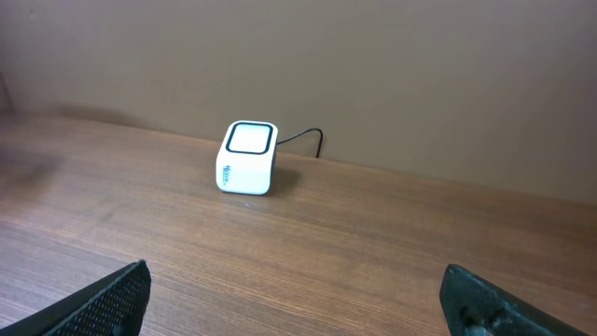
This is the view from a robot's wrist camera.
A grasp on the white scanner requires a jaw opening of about 9.1 centimetres.
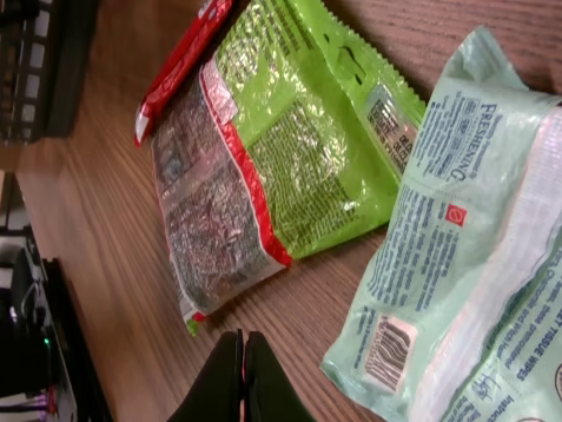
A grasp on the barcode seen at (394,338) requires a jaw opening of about 1.1 centimetres.
